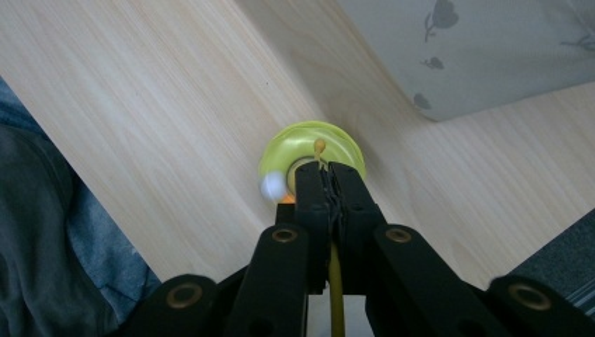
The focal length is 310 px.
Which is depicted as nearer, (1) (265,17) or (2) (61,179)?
(1) (265,17)

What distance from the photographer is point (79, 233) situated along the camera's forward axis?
1.099 feet

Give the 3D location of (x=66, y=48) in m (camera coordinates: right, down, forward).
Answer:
(-0.228, -0.118, 0.299)

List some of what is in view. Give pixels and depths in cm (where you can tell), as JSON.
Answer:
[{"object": "dish", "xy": [313, 148]}, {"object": "thin yellow stick", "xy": [336, 280], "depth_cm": 7.9}]

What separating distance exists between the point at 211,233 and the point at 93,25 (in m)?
0.24

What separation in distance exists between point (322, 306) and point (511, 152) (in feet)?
0.78

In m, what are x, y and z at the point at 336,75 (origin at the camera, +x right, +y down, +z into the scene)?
(0.038, -0.090, 0.296)

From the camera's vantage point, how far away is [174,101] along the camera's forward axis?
0.980 ft

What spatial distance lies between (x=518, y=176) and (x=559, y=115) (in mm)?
70

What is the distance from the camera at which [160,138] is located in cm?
29.9

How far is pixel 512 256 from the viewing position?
0.970 ft

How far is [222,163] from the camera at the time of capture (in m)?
0.30

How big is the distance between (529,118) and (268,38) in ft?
0.87

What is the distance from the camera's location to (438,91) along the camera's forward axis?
240mm

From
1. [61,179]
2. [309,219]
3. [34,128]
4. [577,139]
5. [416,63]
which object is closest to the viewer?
[309,219]

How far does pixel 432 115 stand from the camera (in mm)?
280

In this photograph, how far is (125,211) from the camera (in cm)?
30.0

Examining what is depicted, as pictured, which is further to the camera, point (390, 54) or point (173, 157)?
point (173, 157)
